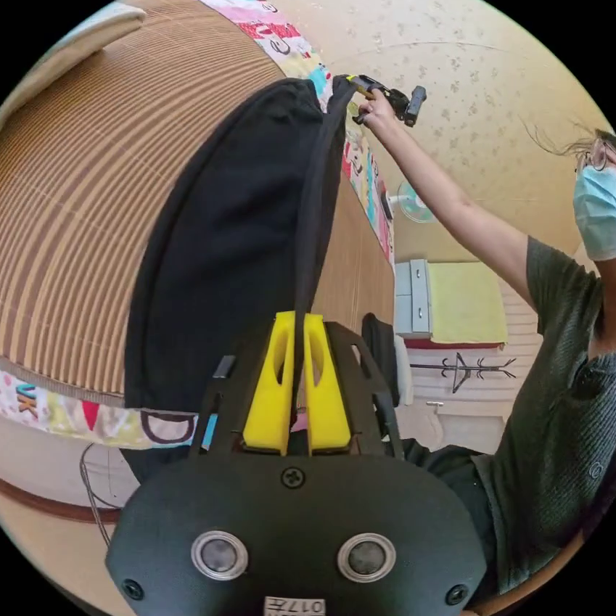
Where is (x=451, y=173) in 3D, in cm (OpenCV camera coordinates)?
(114.9, -108.0, 120.0)

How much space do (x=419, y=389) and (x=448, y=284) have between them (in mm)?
1350

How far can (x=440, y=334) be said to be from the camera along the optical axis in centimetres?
205.5

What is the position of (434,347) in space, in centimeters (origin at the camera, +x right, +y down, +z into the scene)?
(155.7, 47.4, 222.4)

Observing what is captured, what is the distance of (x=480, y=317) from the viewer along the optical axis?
1.90 meters

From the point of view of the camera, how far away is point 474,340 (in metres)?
1.87

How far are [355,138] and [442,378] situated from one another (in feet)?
8.54

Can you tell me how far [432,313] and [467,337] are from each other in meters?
0.52

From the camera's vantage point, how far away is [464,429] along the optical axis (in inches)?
71.69

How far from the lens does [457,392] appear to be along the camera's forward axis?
2017 mm

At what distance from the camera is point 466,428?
1814mm

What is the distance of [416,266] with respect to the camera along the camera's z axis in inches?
91.69

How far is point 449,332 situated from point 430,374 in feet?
1.97

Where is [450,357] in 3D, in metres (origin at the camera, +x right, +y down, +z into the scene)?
(1.757, 0.582, 2.119)

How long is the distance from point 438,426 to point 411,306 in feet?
5.11

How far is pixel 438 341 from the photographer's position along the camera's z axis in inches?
80.42

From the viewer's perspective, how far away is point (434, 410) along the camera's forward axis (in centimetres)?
208.2
